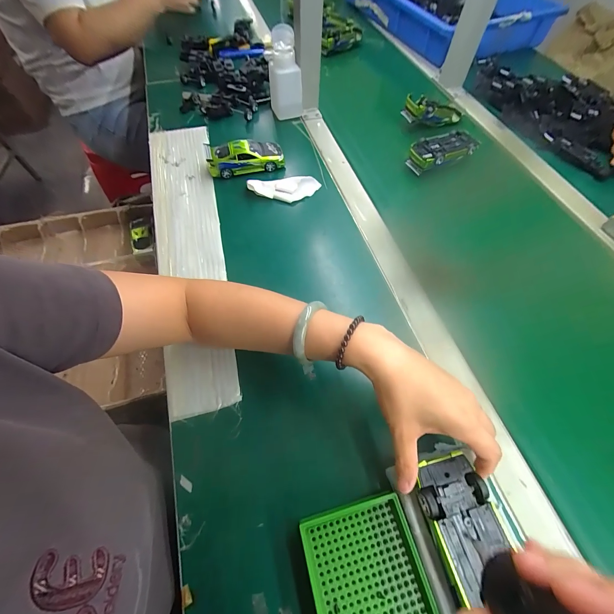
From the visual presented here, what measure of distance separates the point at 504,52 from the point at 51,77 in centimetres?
122.6

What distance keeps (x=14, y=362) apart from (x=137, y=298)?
0.307ft

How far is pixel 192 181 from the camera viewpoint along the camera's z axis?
490mm

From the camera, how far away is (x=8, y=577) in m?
0.15

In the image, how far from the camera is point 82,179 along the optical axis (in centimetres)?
176.0

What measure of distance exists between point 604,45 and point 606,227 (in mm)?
1228

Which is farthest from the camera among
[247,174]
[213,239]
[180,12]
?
[180,12]

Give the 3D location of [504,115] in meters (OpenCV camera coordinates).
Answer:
(0.397, -0.384, 0.573)

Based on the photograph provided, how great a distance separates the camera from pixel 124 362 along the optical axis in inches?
20.64

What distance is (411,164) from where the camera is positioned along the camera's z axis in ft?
1.64

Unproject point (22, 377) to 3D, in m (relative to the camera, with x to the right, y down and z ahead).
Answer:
(-0.185, 0.046, 0.186)

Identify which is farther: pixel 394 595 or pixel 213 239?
pixel 213 239

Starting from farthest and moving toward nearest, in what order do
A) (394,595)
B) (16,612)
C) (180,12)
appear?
1. (180,12)
2. (394,595)
3. (16,612)

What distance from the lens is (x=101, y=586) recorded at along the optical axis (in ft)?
0.55

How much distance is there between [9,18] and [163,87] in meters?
0.51

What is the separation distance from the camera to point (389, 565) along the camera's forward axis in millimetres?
242

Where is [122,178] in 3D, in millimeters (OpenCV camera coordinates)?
(-680, -474, 1049)

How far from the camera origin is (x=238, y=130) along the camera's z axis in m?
0.58

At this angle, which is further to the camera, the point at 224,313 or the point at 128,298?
the point at 224,313

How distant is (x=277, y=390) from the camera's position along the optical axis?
0.33 metres

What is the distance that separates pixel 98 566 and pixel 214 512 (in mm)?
115

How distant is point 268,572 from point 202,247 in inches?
15.14

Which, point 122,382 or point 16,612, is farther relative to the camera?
point 122,382
